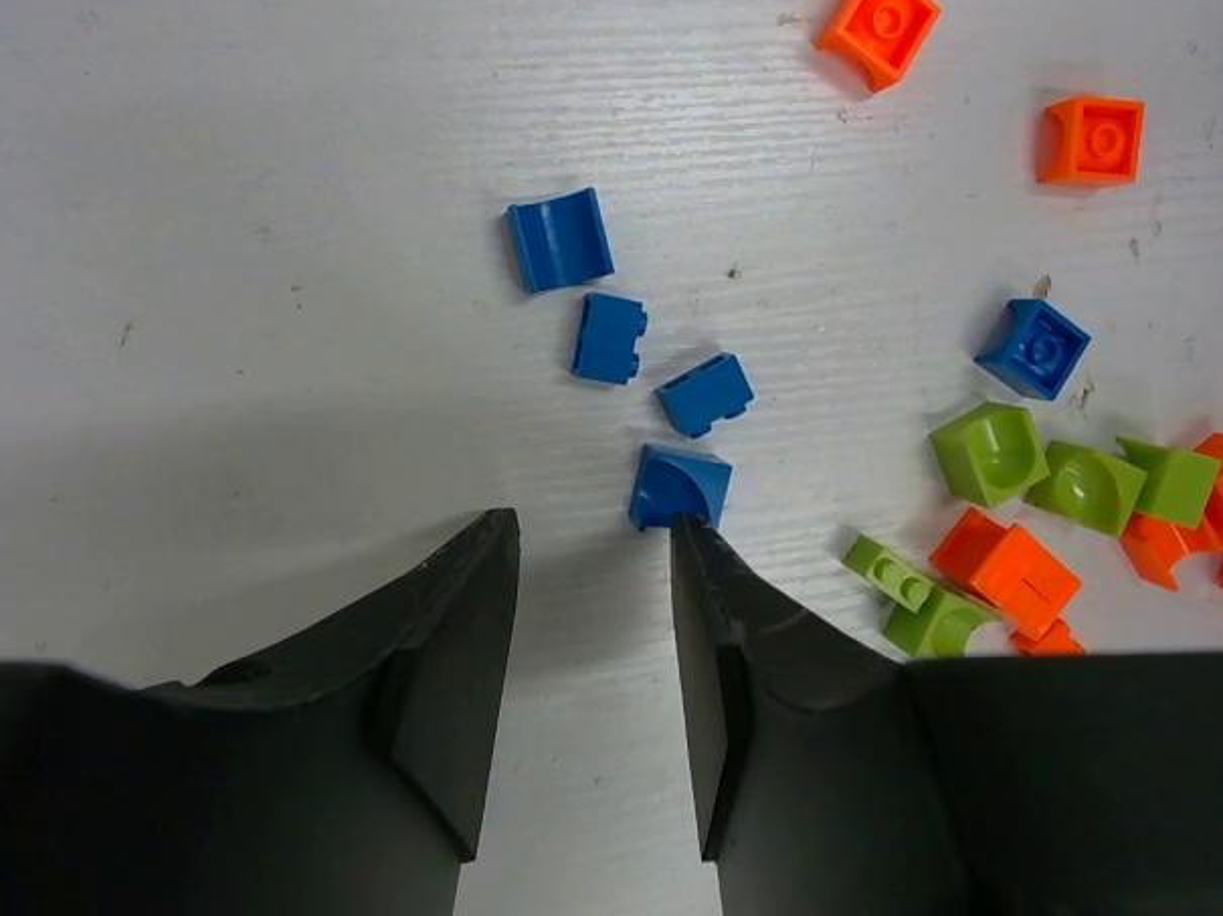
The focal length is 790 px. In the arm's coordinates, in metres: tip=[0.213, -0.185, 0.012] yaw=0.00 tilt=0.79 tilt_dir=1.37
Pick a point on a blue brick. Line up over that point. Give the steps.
Blue brick: at (560, 243)
Spot straight below the gripper: (597, 519)
Error right in the picture ≈ -0.007 m
Error up in the picture ≈ 0.053 m
Picture right, in the arm's axes = (cos(yaw), sin(yaw)) = (cos(0.00), sin(0.00)) = (1.000, 0.000)
Picture up, in the arm's axes = (-sin(yaw), cos(yaw)) = (0.000, 1.000)
Move = error right * picture right + error up * picture up = -0.007 * (1.000, 0.000) + 0.053 * (0.000, 1.000) = (-0.007, 0.053) m
Target = tip + move = (0.213, -0.185) + (-0.007, 0.053) = (0.206, -0.132) m
Distance to move = sqrt((-0.007)^2 + 0.053^2) = 0.053 m
Lined up before the move (within 0.02 m)? 0.053 >= 0.02, so no
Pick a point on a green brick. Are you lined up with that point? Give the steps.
Green brick: at (987, 449)
Spot straight below the gripper: (597, 519)
Error right in the picture ≈ 0.080 m
Error up in the picture ≈ 0.012 m
Picture right, in the arm's axes = (cos(yaw), sin(yaw)) = (cos(0.00), sin(0.00)) = (1.000, 0.000)
Picture up, in the arm's axes = (-sin(yaw), cos(yaw)) = (0.000, 1.000)
Move = error right * picture right + error up * picture up = 0.080 * (1.000, 0.000) + 0.012 * (0.000, 1.000) = (0.080, 0.012) m
Target = tip + move = (0.213, -0.185) + (0.080, 0.012) = (0.293, -0.173) m
Distance to move = sqrt(0.080^2 + 0.012^2) = 0.081 m
Lined up (within 0.02 m)? 0.081 >= 0.02, so no
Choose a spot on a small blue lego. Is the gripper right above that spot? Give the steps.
Small blue lego: at (1038, 354)
Spot straight below the gripper: (597, 519)
Error right in the picture ≈ 0.093 m
Error up in the picture ≈ 0.032 m
Picture right, in the arm's axes = (cos(yaw), sin(yaw)) = (cos(0.00), sin(0.00)) = (1.000, 0.000)
Picture up, in the arm's axes = (-sin(yaw), cos(yaw)) = (0.000, 1.000)
Move = error right * picture right + error up * picture up = 0.093 * (1.000, 0.000) + 0.032 * (0.000, 1.000) = (0.093, 0.032) m
Target = tip + move = (0.213, -0.185) + (0.093, 0.032) = (0.306, -0.153) m
Distance to move = sqrt(0.093^2 + 0.032^2) = 0.098 m
Lined up (within 0.02 m)? 0.098 >= 0.02, so no
